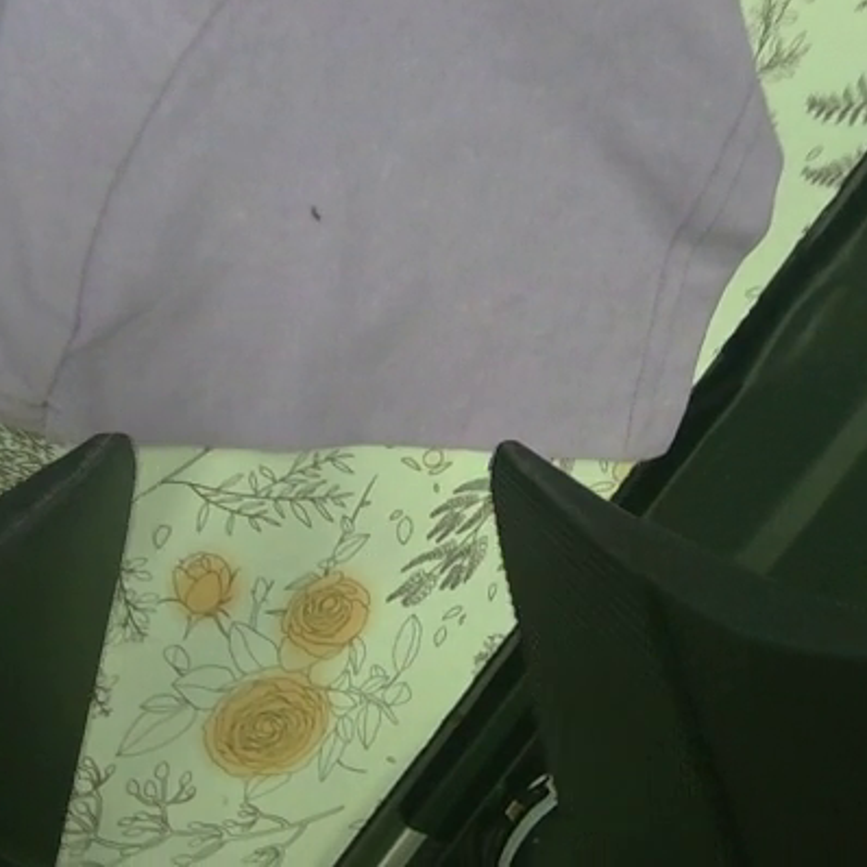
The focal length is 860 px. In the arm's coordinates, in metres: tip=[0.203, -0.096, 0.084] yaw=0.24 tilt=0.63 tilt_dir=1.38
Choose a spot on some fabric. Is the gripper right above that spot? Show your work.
Fabric: pixel (144, 214)
Spot straight below the gripper: (227, 337)
Gap right in the picture ~ -0.019 m
Gap up in the picture ~ 0.031 m
Picture right, in the arm's axes = (cos(yaw), sin(yaw)) = (cos(0.24), sin(0.24)) = (0.971, 0.238)
Picture up, in the arm's axes = (-sin(yaw), cos(yaw)) = (-0.238, 0.971)
Move = gap right * picture right + gap up * picture up = -0.019 * (0.971, 0.238) + 0.031 * (-0.238, 0.971) = (-0.026, 0.026) m
Target = tip + move = (0.203, -0.096) + (-0.026, 0.026) = (0.177, -0.070) m
Distance to move = sqrt((-0.026)**2 + 0.026**2) = 0.037 m
Lined up (within 0.02 m)? 0.037 >= 0.02, so no
